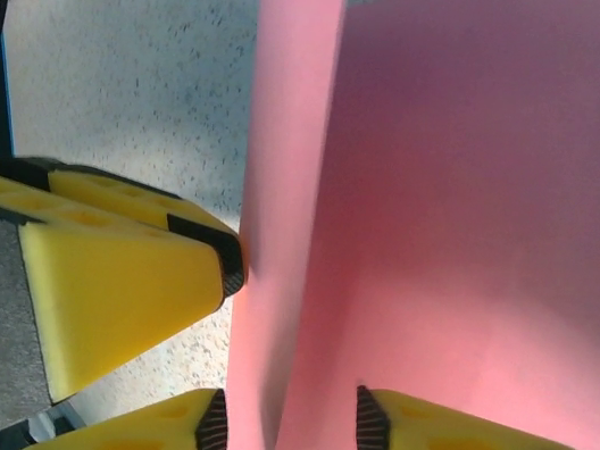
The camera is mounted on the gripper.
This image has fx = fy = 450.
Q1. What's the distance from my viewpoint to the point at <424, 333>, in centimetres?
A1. Depth: 13.2 centimetres.

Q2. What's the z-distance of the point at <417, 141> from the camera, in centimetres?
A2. Roughly 12.9 centimetres from the viewpoint.

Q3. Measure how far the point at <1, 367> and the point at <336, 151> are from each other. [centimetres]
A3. roughly 11.2 centimetres

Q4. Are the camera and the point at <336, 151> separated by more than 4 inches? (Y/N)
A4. Y

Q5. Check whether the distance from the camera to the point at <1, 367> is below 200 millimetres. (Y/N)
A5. Y

